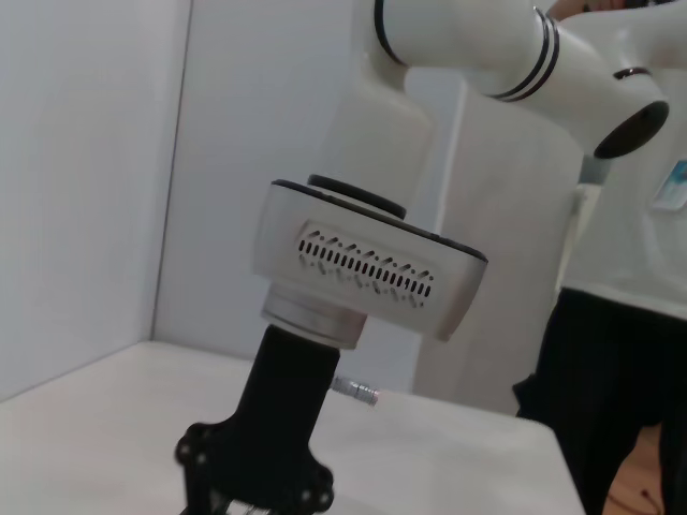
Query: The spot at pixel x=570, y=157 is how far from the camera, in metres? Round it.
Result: ~1.90 meters.
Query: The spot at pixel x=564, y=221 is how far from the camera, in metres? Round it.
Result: ~1.90 meters.
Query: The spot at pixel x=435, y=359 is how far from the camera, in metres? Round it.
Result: ~1.95 meters.
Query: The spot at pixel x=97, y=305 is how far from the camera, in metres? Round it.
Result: ~0.80 meters.
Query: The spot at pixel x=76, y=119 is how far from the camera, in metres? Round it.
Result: ~0.70 meters.
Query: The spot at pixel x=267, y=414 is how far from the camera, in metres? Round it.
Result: ~0.34 meters.
